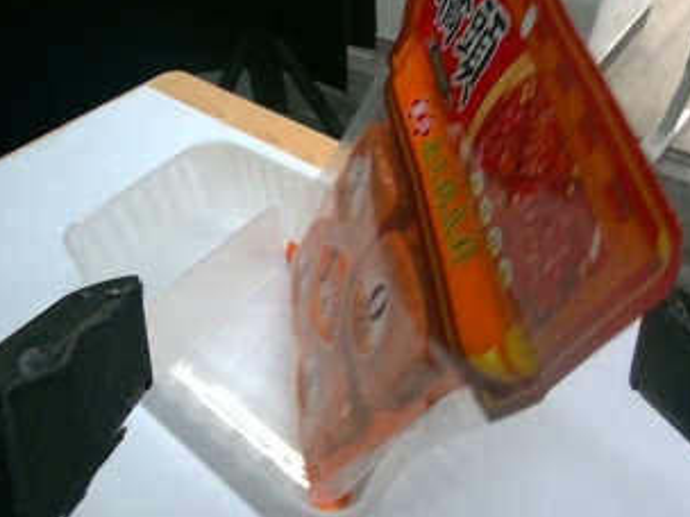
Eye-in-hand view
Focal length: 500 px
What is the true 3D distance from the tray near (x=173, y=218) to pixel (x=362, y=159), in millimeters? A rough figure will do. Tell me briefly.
184 mm
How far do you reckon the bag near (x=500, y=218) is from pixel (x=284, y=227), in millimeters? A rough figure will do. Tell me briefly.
The distance is about 232 mm.
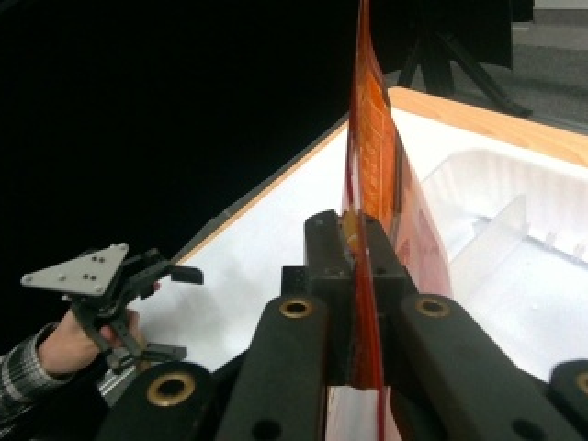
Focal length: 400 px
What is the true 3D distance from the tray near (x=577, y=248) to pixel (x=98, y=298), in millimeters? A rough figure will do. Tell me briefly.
456 mm
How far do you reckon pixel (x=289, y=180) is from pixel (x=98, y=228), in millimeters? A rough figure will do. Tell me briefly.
The distance is about 569 mm.
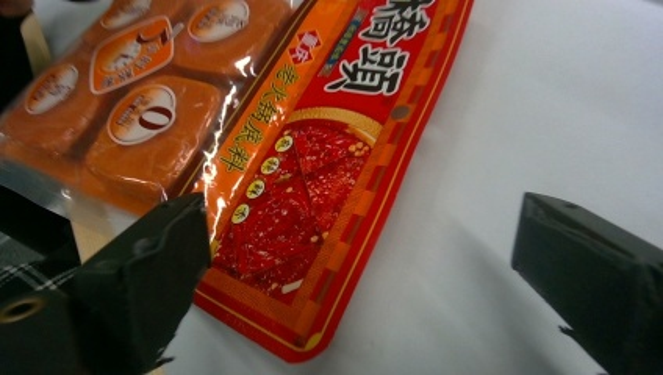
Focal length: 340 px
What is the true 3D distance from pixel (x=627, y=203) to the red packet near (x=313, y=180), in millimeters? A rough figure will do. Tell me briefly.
111 mm
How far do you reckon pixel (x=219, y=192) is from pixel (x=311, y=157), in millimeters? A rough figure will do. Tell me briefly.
The distance is about 41 mm.
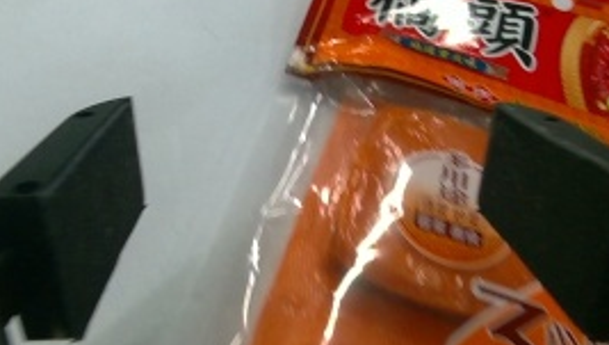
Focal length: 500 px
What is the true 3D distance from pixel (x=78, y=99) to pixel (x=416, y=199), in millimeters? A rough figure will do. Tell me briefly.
114 mm
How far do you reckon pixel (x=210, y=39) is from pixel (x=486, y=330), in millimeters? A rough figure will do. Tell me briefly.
The distance is about 135 mm.
